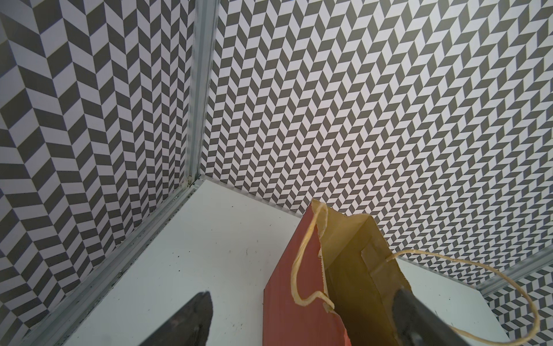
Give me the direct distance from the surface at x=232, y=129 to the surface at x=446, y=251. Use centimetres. 79.8
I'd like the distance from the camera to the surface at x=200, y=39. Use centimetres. 38.4
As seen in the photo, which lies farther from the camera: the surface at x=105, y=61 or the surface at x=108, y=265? surface at x=108, y=265
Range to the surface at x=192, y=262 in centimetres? 40.2
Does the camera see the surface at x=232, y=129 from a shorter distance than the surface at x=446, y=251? yes
